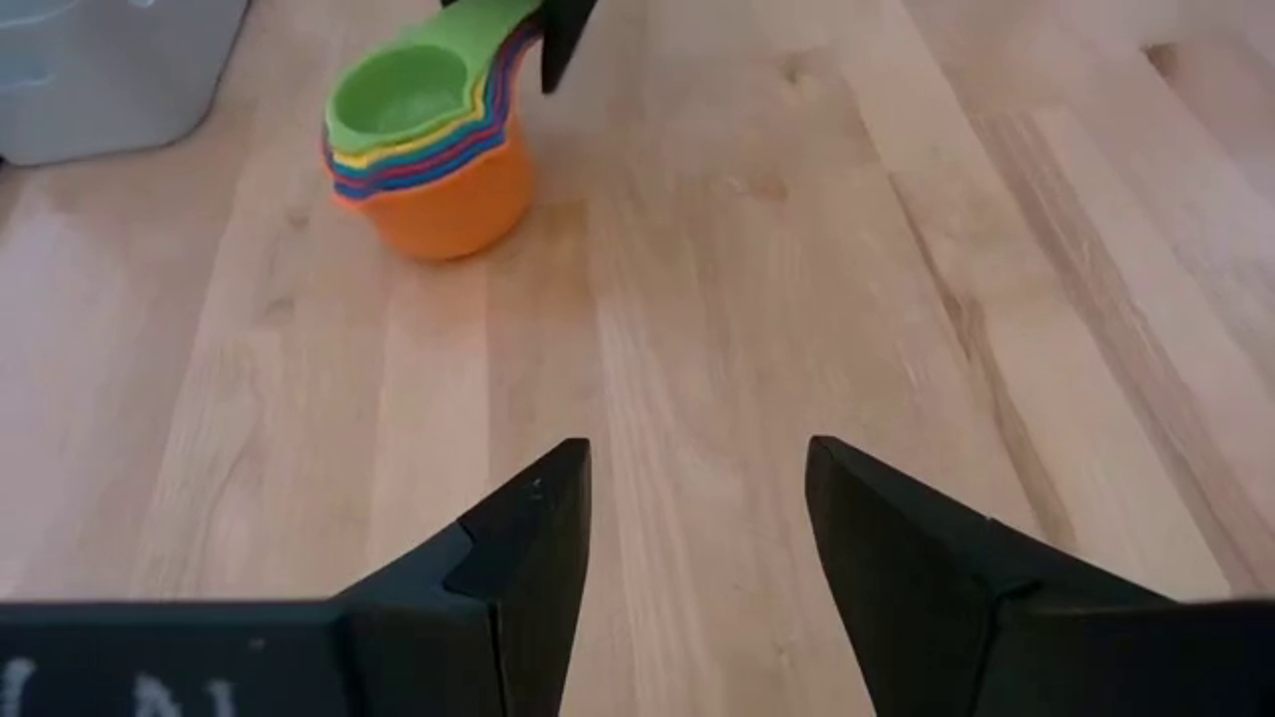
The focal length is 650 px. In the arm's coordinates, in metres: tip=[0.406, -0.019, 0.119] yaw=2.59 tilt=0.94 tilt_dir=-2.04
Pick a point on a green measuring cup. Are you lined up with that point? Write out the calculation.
Green measuring cup: at (405, 90)
Spot straight below the gripper: (718, 628)
Gap right in the picture ≈ -0.121 m
Gap up in the picture ≈ 0.208 m
Picture right, in the arm's axes = (cos(yaw), sin(yaw)) = (cos(2.59), sin(2.59)) = (-0.852, 0.524)
Picture up, in the arm's axes = (-sin(yaw), cos(yaw)) = (-0.524, -0.852)
Move = gap right × picture right + gap up × picture up = -0.121 × (-0.852, 0.524) + 0.208 × (-0.524, -0.852) = (-0.006, -0.241) m
Target = tip + move = (0.406, -0.019) + (-0.006, -0.241) = (0.400, -0.260) m
Distance to move = √((-0.006)² + (-0.241)²) = 0.241 m
Lined up (within 0.02 m)? 0.241 ≥ 0.02, so no
